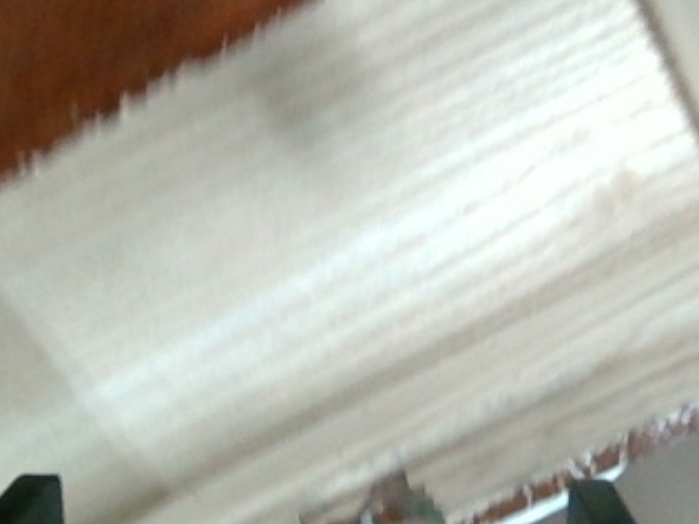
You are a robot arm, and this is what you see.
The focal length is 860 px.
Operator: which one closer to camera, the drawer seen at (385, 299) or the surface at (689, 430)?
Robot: The surface at (689, 430)
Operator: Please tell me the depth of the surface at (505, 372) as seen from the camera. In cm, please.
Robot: 28.8 centimetres
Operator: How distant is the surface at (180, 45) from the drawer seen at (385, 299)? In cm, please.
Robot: 14.4 centimetres
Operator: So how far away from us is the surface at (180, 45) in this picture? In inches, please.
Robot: 7.3 inches
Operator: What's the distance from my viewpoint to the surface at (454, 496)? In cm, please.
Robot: 26.3 centimetres
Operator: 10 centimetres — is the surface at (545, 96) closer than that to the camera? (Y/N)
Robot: N
